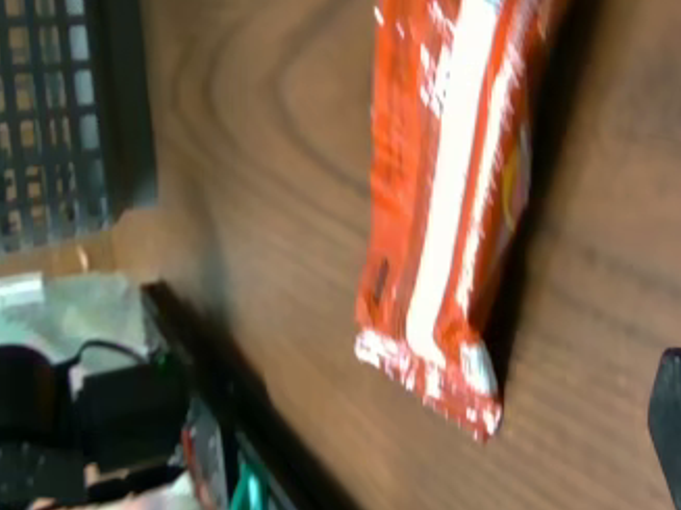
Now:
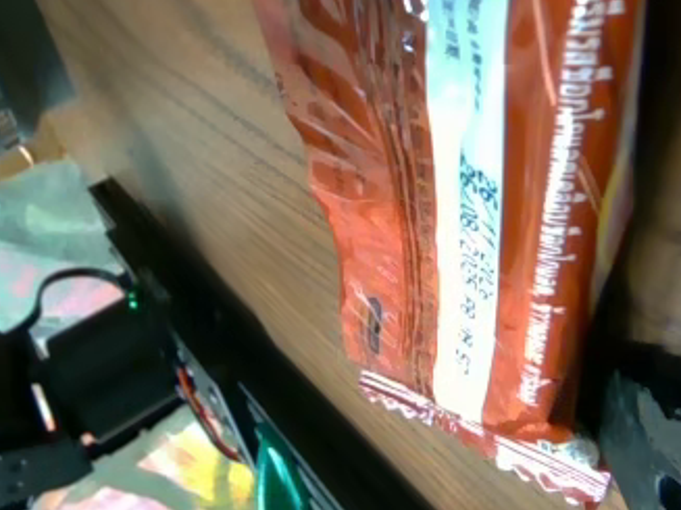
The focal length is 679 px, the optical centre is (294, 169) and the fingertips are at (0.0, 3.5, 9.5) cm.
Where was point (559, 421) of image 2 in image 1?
[474, 327]
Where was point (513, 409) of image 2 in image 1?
[452, 312]
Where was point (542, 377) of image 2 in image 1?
[471, 281]
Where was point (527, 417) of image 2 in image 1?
[458, 322]
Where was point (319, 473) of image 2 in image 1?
[289, 494]
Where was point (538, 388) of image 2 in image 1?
[468, 290]
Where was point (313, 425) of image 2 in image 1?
[292, 468]
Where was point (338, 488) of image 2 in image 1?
[302, 506]
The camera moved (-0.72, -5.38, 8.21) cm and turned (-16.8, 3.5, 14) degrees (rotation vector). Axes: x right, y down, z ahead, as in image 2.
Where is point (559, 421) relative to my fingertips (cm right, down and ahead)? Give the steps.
In image 1: (474, 327)
Lens distortion: small
Without the rotation = (474, 327) rotated by (16.8, -3.5, -14) degrees = (436, 85)
Shift in y = 85 - 421 = -336 px
Pixels from centre = 85 - 169 = -84 px
Depth = (focal length * move down - pixels from centre * move ahead) / shift = (679 * (-5.38) - (-84) * 8.21) / (-336) = (-3653.02 - (-689.64)) / (-336) = -2963.38 / (-336) = 8.8 cm
Right of the camera = (x - centre x) * depth / focal length = (559 - 294) * 8.8 / 679 = 3.4 cm
Down from the camera = (y - centre y) * depth / focal length = (421 - 169) * 8.8 / 679 = 3.3 cm
Offset = (right, down, depth) - fingertips = (3.4, 3.3, 8.8) - (0.0, 3.5, 9.5) = (3.4, -0.2, -0.7) cm
Between the fingers? maybe
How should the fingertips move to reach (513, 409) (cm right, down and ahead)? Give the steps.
In image 1: (452, 312)
Lens distortion: small
Without the rotation = (452, 312) rotated by (16.8, -3.5, -14) degrees = (413, 76)
Shift in y = 76 - 409 = -333 px
Pixels from centre = 76 - 169 = -93 px
Depth = (focal length * move down - pixels from centre * move ahead) / shift = (679 * (-5.38) - (-93) * 8.21) / (-333) = (-3653.02 - (-763.53)) / (-333) = -2889.49 / (-333) = 8.7 cm
Right of the camera = (x - centre x) * depth / focal length = (513 - 294) * 8.7 / 679 = 2.8 cm
Down from the camera = (y - centre y) * depth / focal length = (409 - 169) * 8.7 / 679 = 3.1 cm
Offset = (right, down, depth) - fingertips = (2.8, 3.1, 8.7) - (0.0, 3.5, 9.5) = (2.8, -0.4, -0.8) cm
Between the fingers? maybe
